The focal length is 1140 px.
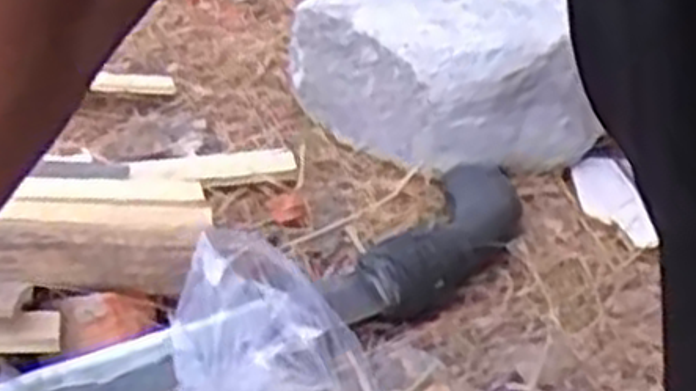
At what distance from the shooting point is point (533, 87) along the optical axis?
0.764m

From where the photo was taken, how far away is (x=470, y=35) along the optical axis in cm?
76.8

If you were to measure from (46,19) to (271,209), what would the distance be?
16.85 inches

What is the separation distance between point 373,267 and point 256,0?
0.413 meters

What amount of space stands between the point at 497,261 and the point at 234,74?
0.897 feet

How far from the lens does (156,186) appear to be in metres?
0.697

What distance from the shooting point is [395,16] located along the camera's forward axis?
0.766m

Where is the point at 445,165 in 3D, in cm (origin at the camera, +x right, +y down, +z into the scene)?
(6.4, -1.9, 75.7)

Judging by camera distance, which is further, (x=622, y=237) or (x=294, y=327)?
(x=622, y=237)

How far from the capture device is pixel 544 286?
2.333ft

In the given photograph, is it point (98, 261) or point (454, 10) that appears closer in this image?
point (98, 261)

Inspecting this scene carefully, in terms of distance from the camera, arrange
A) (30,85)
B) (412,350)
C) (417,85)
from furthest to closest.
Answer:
(417,85), (412,350), (30,85)

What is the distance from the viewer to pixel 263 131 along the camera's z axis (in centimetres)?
79.0

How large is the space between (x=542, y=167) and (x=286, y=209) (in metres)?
0.184

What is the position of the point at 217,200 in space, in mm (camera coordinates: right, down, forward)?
(-84, 3, 732)

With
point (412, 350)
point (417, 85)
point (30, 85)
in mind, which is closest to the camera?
point (30, 85)

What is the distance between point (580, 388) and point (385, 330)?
0.115 metres

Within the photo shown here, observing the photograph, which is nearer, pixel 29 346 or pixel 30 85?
pixel 30 85

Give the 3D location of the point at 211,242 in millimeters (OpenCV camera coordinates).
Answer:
(-66, 23, 546)

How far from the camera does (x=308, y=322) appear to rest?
55.9 centimetres

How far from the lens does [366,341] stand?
2.120 feet

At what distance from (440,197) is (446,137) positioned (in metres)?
0.039

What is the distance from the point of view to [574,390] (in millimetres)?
650
